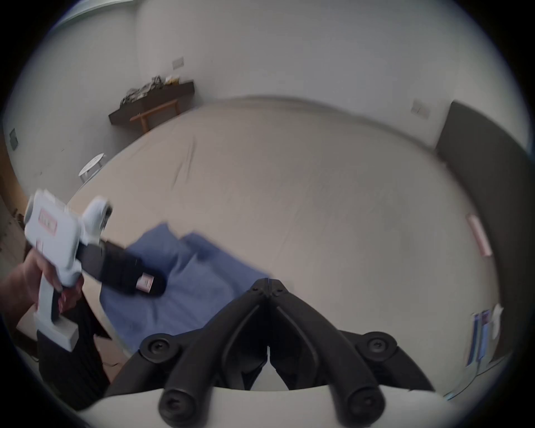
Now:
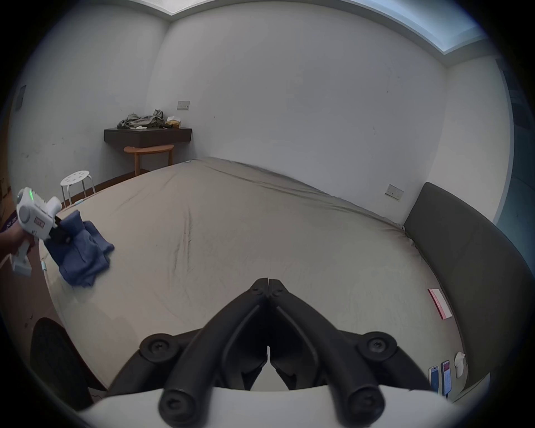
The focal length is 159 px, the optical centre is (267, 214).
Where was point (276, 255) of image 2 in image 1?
[281, 153]
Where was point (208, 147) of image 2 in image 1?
[213, 91]
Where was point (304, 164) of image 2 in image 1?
[316, 84]
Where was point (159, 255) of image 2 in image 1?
[160, 174]
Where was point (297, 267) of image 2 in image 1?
[307, 162]
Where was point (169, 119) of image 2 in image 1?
[167, 79]
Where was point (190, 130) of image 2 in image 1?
[191, 83]
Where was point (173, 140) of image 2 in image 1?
[176, 95]
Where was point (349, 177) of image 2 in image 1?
[367, 92]
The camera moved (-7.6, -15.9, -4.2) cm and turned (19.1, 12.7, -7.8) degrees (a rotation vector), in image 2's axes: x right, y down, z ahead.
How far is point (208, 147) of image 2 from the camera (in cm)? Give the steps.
Match in image 1: (213, 91)
Lens distortion: too large to triangulate
Depth ≈ 140.7 cm
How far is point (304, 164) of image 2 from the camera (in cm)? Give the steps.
Match in image 1: (316, 84)
Lens distortion: too large to triangulate
Depth ≈ 124.9 cm
